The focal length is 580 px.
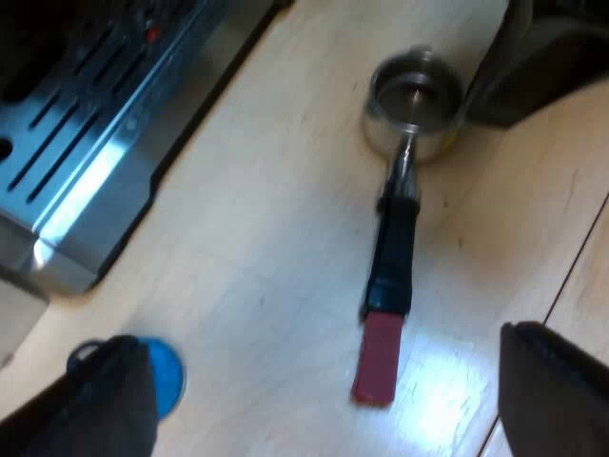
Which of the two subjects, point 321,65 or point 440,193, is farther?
point 321,65

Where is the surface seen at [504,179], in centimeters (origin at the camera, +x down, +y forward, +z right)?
(-4.0, 36.1, 12.0)

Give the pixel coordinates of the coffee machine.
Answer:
[86, 143]

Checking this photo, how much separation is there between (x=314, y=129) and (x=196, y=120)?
8.2 cm

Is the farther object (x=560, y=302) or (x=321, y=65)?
(x=321, y=65)

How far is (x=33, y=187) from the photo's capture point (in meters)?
0.330

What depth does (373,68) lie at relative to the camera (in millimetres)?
400

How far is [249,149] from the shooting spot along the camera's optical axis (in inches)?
15.35

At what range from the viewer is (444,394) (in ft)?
1.051

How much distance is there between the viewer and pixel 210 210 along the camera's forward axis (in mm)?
377

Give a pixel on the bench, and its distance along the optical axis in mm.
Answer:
[257, 248], 364 mm

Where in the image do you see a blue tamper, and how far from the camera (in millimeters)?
(167, 377), 325 millimeters

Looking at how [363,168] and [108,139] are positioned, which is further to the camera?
[363,168]

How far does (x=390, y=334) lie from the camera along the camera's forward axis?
317mm

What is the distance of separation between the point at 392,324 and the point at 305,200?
10.2 centimetres

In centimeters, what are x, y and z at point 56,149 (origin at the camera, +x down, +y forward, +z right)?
(-5.5, 33.8, -14.8)

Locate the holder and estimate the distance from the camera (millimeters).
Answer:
(397, 219), 338 millimeters

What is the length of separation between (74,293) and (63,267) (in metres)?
0.025

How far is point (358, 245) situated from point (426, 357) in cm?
7.9

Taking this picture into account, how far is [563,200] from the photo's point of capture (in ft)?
1.153

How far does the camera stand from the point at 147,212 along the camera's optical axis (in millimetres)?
382
